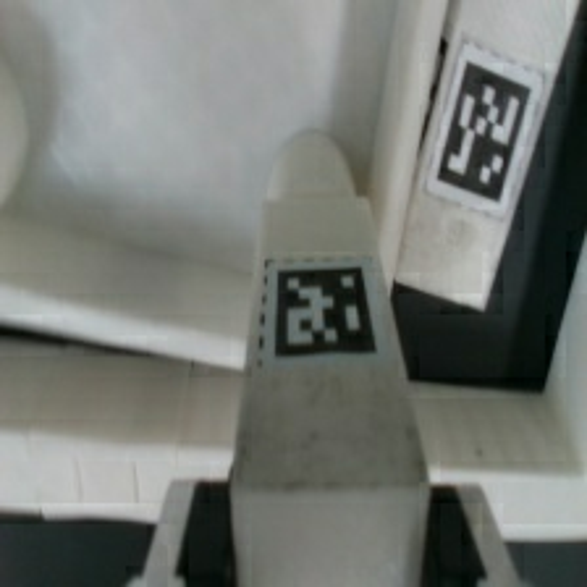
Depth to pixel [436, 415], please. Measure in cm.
16.8 cm
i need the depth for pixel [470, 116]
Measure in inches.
5.4 in
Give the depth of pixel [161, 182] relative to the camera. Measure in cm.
14.9 cm
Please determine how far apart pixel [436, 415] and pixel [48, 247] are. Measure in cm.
15.2 cm
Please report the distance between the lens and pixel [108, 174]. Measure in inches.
5.8 in
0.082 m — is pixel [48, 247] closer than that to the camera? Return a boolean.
false
